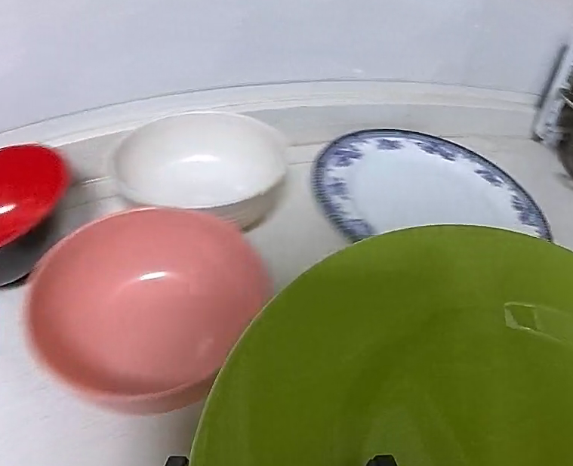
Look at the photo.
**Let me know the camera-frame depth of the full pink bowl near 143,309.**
26.2 cm

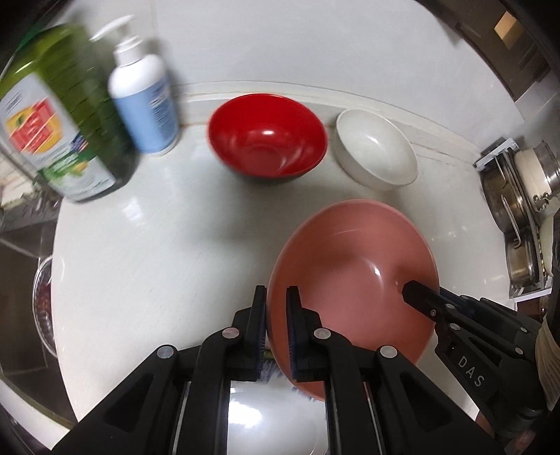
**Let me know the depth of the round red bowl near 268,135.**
23.6 cm

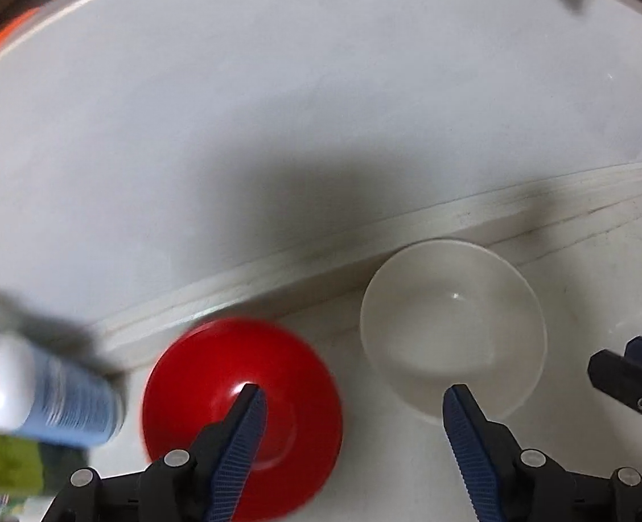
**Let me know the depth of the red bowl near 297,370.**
20.1 cm

